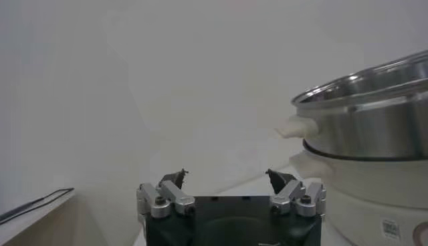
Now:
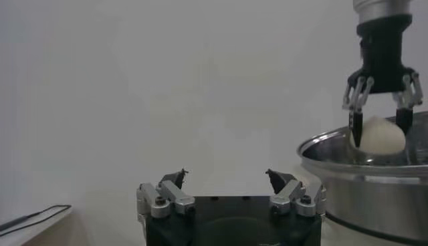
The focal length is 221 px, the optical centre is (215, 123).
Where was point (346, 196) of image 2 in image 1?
[341, 130]
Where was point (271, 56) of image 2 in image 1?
[259, 20]
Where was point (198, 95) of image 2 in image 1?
[189, 66]
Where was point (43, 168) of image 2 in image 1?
[40, 154]
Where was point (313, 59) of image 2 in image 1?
[301, 20]
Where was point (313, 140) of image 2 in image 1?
[307, 94]
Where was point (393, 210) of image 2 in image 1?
[386, 132]
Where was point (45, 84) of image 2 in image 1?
[30, 68]
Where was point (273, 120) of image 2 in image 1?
[266, 85]
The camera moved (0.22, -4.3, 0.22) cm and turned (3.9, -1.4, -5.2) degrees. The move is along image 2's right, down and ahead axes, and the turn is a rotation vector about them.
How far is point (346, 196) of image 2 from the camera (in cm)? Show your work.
In image 1: (341, 130)
Lens distortion: small
Without the rotation = (341, 130) rotated by (-3.9, 1.4, 5.2) degrees = (347, 157)
Disparity in y = 157 - 196 = -39 px
Pixels from centre = 157 - 123 = 34 px
Depth = (focal length · move down - pixels from centre · move ahead) / disparity = (221 · (-4.3) - 34 · 0.22) / (-39) = (-950.3 - 7.48) / (-39) = -957.78 / (-39) = 24.6 cm
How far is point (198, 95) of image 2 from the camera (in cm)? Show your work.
In image 1: (189, 66)
Lens distortion: small
Without the rotation = (189, 66) rotated by (-3.9, 1.4, 5.2) degrees = (199, 80)
Disparity in y = 80 - 95 = -15 px
Pixels from centre = 80 - 123 = -43 px
Depth = (focal length · move down - pixels from centre · move ahead) / disparity = (221 · (-4.3) - (-43) · 0.22) / (-15) = (-950.3 - (-9.46)) / (-15) = -940.84 / (-15) = 62.7 cm
